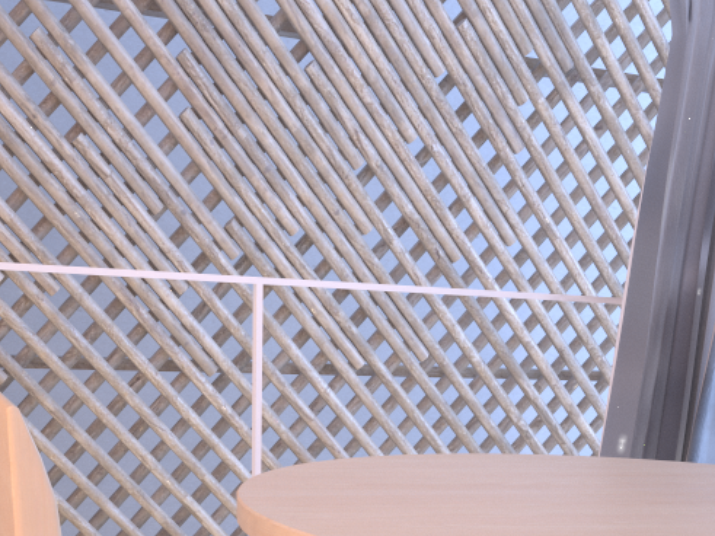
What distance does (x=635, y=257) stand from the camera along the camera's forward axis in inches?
64.8

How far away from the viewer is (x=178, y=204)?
10.6 feet

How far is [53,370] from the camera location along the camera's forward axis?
10.1 feet

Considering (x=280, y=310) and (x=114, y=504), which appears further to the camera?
(x=280, y=310)

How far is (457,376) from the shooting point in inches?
141

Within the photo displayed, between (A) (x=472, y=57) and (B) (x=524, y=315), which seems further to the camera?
(B) (x=524, y=315)

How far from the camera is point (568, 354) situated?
374 centimetres

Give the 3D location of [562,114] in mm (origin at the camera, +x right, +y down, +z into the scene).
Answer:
(742, -502, 4986)

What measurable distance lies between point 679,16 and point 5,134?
5.95 ft

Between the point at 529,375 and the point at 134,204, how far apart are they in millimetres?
1290

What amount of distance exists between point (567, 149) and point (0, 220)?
1.54 meters

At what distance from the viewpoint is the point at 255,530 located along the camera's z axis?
29.4 inches

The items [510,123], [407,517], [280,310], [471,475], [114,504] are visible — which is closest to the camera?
[407,517]

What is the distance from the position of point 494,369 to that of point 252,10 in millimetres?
1098

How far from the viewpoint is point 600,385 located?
12.7 ft

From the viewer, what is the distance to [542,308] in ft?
12.1

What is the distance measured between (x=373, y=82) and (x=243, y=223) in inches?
18.9

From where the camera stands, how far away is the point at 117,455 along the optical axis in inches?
126

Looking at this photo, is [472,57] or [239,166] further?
[472,57]

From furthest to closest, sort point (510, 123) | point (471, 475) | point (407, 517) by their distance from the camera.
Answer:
point (510, 123), point (471, 475), point (407, 517)

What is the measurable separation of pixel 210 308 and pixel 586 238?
1141mm

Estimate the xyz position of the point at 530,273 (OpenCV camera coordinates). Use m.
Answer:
(0.65, 0.02, 4.95)

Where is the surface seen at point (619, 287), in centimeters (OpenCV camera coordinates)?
(76, 5, 381)
